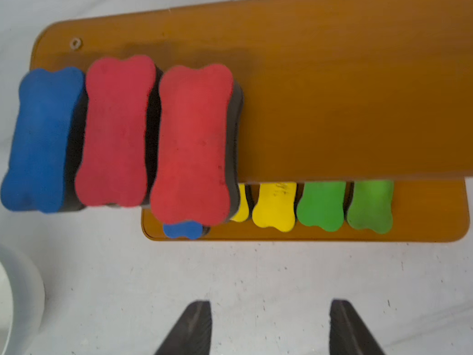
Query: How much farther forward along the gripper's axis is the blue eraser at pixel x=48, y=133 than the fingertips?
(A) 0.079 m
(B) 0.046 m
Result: A
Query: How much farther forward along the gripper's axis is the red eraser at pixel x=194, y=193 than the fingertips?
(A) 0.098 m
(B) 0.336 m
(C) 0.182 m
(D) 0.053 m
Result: D
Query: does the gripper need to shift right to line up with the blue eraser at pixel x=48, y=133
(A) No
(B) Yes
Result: A
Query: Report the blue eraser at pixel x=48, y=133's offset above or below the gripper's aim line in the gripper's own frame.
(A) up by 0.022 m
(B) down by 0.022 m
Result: A
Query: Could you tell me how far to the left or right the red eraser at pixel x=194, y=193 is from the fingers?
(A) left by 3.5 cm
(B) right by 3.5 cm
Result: A
